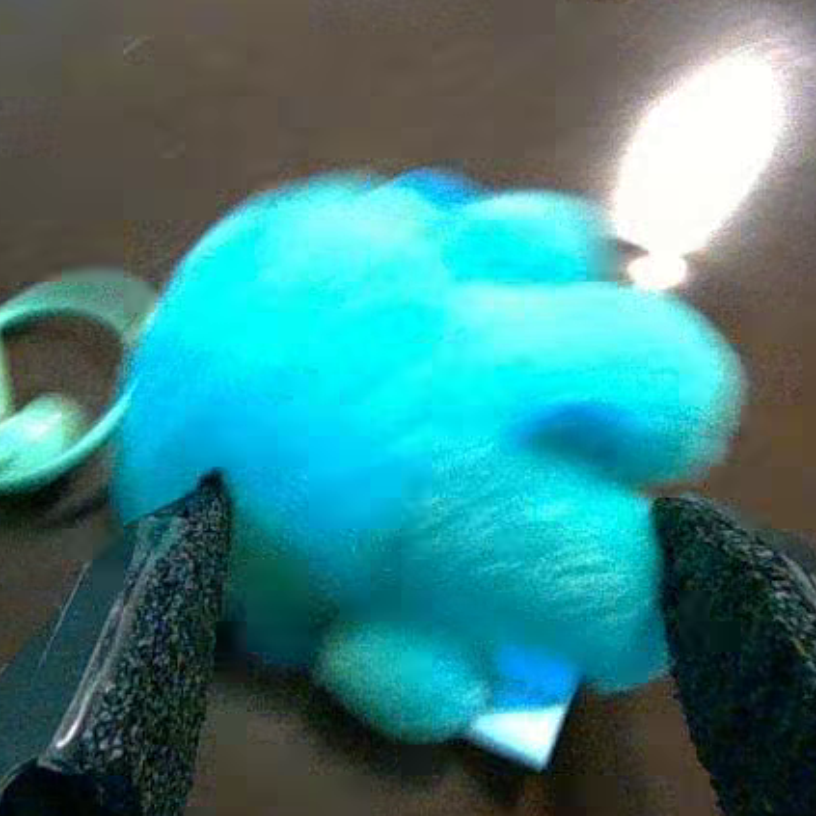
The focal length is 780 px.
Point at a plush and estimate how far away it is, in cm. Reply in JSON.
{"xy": [429, 494], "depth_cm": 9.5}
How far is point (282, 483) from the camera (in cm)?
10.2
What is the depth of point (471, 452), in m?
0.095
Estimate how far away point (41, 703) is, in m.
0.068
